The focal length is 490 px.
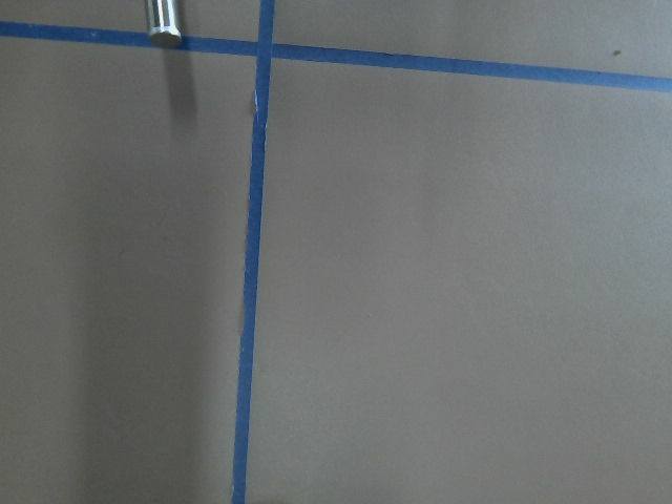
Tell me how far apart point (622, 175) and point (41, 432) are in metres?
0.47

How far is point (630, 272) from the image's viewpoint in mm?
371

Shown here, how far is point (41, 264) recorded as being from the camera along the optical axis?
34.3 centimetres

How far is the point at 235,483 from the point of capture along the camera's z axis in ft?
1.18

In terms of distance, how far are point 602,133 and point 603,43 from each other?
6.7 centimetres

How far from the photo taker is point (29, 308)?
34.4 centimetres

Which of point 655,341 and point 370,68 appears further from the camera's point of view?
point 655,341

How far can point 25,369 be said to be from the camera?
346mm

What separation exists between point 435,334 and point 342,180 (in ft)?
0.44

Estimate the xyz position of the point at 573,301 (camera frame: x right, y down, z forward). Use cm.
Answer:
(18.0, 3.9, 37.0)

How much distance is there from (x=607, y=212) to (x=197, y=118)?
31.1cm

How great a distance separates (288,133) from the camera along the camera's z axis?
349mm

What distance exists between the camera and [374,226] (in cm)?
35.7

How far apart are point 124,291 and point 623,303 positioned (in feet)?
1.22

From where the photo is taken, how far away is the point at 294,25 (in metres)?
0.35

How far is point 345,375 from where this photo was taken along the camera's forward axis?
0.36 meters

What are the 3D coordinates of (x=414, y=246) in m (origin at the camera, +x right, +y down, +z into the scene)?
(0.057, -0.003, 0.360)

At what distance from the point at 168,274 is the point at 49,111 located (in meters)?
0.14

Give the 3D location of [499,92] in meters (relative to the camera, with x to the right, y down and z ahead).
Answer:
(0.119, -0.116, 0.358)

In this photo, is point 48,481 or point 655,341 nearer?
point 48,481
